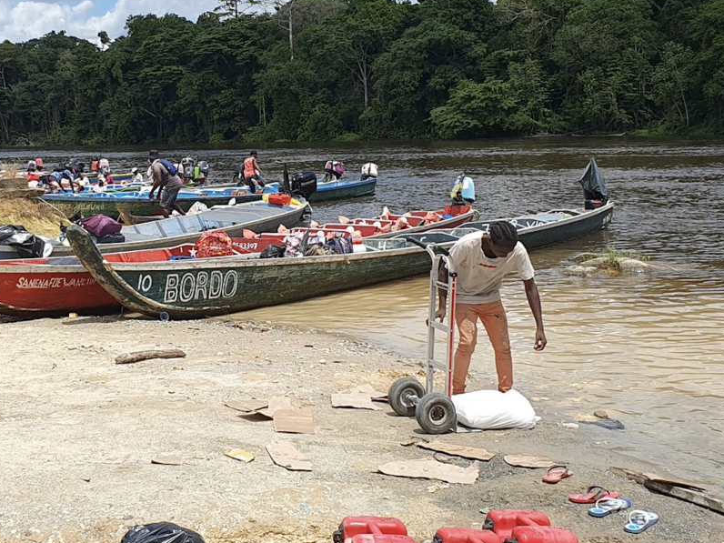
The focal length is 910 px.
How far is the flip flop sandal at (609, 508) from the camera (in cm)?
534.8
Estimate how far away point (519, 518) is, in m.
4.78
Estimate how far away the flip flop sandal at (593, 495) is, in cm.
550.0
